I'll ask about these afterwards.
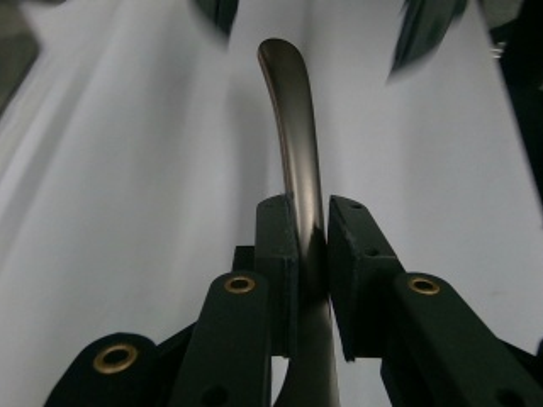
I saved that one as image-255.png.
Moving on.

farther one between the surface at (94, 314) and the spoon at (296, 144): The surface at (94, 314).
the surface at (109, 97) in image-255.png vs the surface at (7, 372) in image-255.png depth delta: 6.1 cm.
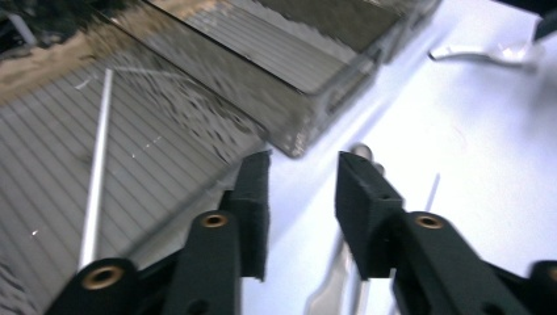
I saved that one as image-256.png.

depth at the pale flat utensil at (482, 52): 35.4 cm.
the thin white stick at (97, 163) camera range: 23.5 cm.
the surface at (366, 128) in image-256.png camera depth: 28.0 cm.
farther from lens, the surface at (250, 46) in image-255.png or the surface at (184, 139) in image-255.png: The surface at (250, 46) in image-255.png.
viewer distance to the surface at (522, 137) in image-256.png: 28.8 cm.
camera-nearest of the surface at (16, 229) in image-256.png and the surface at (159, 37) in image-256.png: The surface at (16, 229) in image-256.png.
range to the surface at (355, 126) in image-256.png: 28.1 cm.
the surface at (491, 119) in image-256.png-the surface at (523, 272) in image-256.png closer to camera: The surface at (523, 272) in image-256.png.
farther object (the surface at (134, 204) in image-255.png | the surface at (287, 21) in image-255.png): The surface at (287, 21) in image-255.png.
